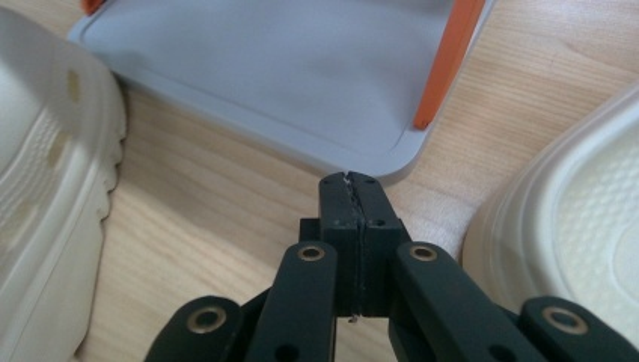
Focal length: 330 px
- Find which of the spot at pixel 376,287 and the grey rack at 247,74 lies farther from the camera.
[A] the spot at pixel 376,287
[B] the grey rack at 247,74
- B
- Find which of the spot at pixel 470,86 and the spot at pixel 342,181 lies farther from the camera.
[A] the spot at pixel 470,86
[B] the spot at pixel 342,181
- A
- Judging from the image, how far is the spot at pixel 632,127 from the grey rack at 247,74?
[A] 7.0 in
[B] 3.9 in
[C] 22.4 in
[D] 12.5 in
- A
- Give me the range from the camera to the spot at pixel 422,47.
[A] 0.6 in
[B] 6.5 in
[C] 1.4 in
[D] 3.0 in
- B
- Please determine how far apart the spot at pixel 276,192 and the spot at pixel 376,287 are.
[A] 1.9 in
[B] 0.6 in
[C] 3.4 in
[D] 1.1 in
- C
